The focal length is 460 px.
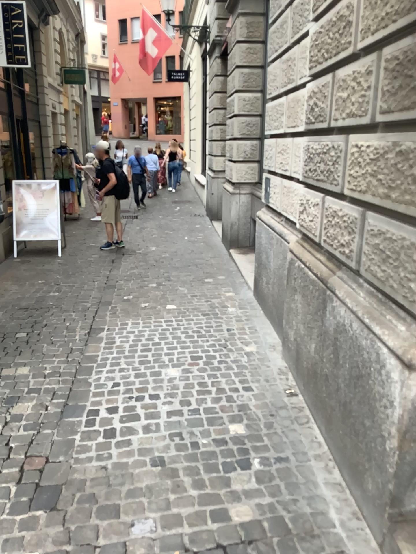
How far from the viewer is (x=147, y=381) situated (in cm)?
305

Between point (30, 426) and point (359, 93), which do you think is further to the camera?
point (30, 426)

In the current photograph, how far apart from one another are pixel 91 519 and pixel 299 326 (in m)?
1.67

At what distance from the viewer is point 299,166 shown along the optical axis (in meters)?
3.12

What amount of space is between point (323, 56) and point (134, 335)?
2506 mm

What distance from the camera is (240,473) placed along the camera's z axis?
7.09ft

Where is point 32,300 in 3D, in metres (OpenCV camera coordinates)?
(-1.80, 0.31, 4.70)

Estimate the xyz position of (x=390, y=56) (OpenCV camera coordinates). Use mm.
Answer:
(672, -790, 1672)

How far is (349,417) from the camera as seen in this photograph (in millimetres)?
2035

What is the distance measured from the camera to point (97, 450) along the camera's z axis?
2.35 m

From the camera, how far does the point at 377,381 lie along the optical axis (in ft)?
5.64

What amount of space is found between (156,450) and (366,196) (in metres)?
1.60

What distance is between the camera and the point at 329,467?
7.11 feet

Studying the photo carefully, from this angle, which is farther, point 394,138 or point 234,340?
point 234,340

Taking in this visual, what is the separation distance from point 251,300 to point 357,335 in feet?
8.94

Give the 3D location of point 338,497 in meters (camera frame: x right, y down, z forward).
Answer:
(0.57, 0.99, 1.98)

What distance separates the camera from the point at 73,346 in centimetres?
362

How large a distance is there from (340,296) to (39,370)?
2.17 meters

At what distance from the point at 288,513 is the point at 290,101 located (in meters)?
2.73

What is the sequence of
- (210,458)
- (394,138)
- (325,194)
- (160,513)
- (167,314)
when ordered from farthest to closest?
(167,314) > (325,194) > (210,458) > (160,513) > (394,138)

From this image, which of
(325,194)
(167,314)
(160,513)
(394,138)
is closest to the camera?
(394,138)

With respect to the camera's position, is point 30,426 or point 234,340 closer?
point 30,426

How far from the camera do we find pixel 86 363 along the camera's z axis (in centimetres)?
331
